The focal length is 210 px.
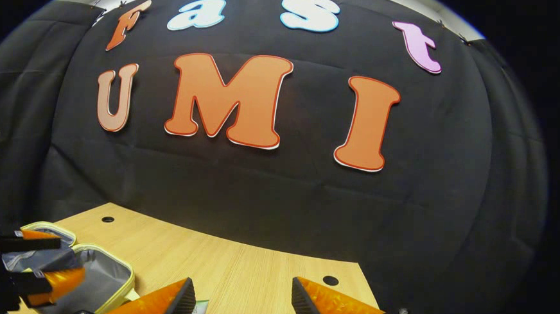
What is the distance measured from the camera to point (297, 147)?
563 mm

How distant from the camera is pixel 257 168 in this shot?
581 millimetres

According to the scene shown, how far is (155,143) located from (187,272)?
455mm

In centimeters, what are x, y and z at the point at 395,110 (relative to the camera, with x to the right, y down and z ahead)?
(32.7, -16.7, 52.5)

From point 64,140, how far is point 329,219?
100.2cm

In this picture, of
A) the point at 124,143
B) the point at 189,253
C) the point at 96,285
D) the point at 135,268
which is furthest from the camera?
the point at 124,143

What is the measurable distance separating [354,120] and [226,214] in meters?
0.490

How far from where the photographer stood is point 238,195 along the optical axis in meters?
0.601

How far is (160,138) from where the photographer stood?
1.931ft

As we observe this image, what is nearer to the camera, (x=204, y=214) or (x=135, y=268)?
(x=135, y=268)

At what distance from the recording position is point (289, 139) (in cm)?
56.1

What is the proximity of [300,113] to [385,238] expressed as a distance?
1.640 feet

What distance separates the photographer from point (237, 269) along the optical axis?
19.10 inches

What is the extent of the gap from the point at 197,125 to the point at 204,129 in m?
0.025

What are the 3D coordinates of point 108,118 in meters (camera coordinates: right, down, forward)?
(-0.596, -0.207, 0.579)

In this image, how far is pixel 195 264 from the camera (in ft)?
1.506

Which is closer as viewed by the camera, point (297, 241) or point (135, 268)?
point (135, 268)

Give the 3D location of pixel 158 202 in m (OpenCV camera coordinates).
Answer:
(-0.421, 0.166, 0.634)

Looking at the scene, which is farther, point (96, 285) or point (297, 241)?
point (297, 241)

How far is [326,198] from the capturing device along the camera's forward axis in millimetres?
581

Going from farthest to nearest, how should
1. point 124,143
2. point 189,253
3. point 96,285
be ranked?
point 124,143 > point 189,253 > point 96,285

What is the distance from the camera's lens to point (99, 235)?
43.2 cm

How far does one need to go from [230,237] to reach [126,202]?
45.4 cm
